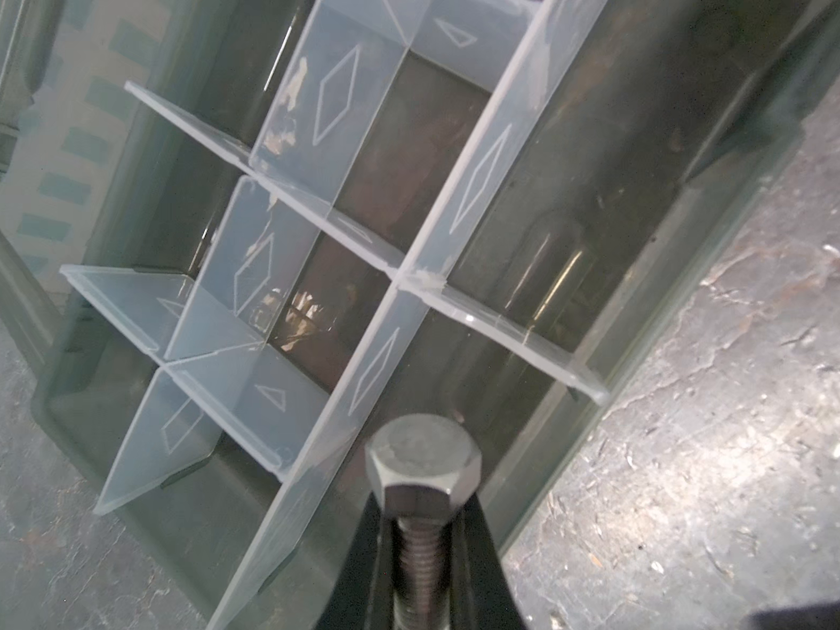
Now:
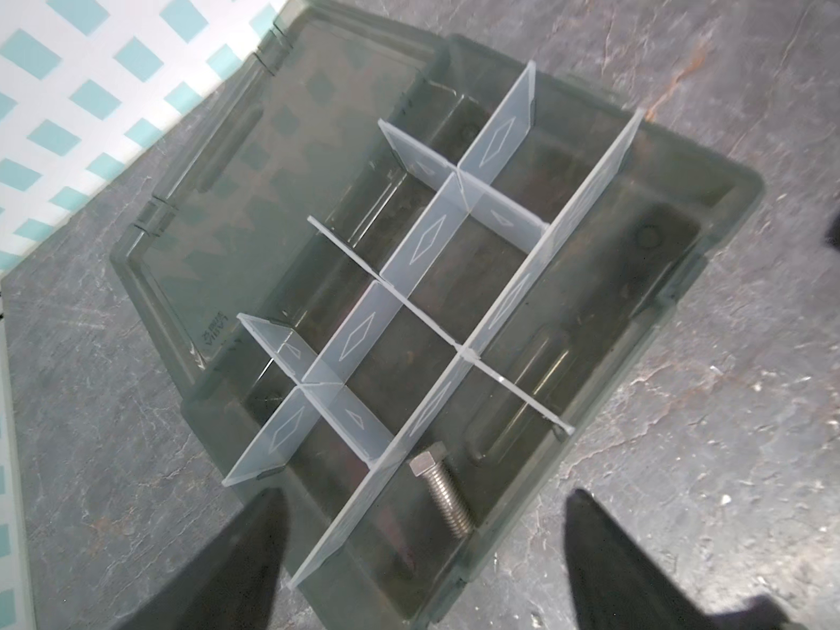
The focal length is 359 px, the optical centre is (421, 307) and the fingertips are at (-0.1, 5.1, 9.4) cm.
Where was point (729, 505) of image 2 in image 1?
out of view
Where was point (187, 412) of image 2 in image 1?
[46, 414]
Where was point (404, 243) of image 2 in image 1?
[277, 106]
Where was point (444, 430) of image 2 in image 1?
[408, 390]
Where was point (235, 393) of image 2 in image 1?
[133, 370]
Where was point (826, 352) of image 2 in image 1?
out of view
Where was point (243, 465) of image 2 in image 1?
[119, 484]
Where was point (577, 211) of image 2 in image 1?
[585, 0]
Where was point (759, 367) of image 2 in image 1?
out of view
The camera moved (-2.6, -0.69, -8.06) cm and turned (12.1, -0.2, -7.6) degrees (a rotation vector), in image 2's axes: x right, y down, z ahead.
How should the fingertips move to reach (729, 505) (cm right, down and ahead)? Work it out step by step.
Match in image 1: out of view, so can't triangulate
Depth ~ 18.4 cm
Right of the camera ~ 15.8 cm
Down from the camera ~ 9.5 cm
Offset = (right, down, depth) - fingertips = (15.8, 9.5, 18.4) - (-0.1, 5.1, 9.4) = (15.9, 4.4, 9.0) cm
Would closing now pinch that exact spot? no
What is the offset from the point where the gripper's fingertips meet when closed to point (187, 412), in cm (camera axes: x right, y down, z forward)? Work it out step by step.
Match in image 1: (46, 414)
Lens distortion: small
With the camera's turn undone = (46, 414) rotated by (-12.1, 0.2, 7.6) degrees = (4, 446)
Parallax in x = 4 - 187 = -183 px
Pixels from centre = 4 - 421 = -417 px
Depth = (focal length * move right - pixels from centre * move ahead) / parallax = (359 * (-2.6) - (-417) * (-8.06)) / (-183) = (-933.4 - 3361.02) / (-183) = -4294.42 / (-183) = 23.5 cm
Right of the camera ~ -15.5 cm
Down from the camera ~ 6.4 cm
Offset = (right, down, depth) - fingertips = (-15.5, 6.4, 23.5) - (-0.1, 5.1, 9.4) = (-15.4, 1.3, 14.1) cm
Would closing now pinch that exact spot? no
